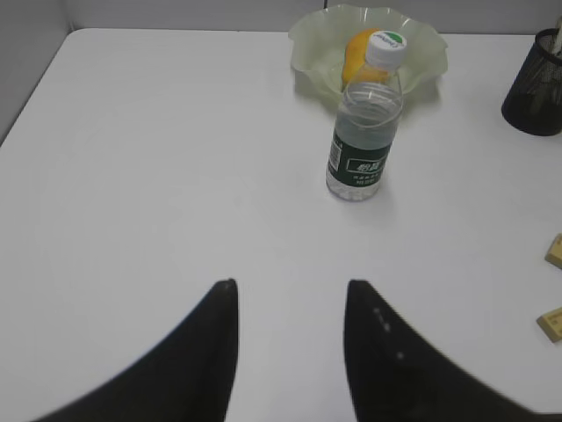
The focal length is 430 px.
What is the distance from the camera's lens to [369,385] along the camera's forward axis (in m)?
0.093

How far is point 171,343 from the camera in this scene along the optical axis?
0.085m

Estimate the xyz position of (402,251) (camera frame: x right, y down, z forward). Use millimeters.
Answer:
(116, 54, 415)

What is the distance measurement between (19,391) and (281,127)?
366 mm

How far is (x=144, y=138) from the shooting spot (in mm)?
510

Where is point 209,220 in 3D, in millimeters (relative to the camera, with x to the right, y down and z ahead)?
(-72, 25, 432)

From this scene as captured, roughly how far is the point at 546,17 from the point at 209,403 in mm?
815

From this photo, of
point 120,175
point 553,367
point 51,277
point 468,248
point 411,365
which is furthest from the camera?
point 120,175

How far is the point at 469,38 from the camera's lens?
697 millimetres

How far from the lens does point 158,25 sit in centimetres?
67.7

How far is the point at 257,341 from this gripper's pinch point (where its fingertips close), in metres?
0.247

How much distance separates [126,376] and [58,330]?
328 millimetres

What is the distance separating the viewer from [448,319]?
0.369 meters

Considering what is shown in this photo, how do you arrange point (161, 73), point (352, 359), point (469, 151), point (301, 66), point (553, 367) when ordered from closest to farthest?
point (352, 359) < point (553, 367) < point (469, 151) < point (301, 66) < point (161, 73)

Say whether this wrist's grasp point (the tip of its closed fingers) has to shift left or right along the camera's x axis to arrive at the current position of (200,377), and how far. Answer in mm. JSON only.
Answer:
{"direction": "left", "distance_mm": 17}

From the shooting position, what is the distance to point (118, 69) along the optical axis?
604mm

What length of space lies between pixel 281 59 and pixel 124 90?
0.741 feet

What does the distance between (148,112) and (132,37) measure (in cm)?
19.0

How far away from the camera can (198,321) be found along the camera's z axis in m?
0.093

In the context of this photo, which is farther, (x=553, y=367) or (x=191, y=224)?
(x=191, y=224)

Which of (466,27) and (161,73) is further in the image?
(466,27)

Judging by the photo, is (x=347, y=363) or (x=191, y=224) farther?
(x=191, y=224)

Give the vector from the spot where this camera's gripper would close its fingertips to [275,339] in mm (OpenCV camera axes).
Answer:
(-8, 82, 232)

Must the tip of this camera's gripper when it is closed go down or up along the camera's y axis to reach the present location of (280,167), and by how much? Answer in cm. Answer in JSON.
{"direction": "up", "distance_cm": 6.6}

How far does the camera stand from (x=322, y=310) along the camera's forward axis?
1.216 feet

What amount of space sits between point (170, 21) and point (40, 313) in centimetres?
48.1

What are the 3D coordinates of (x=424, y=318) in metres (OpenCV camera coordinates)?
(0.122, 0.105, 0.369)
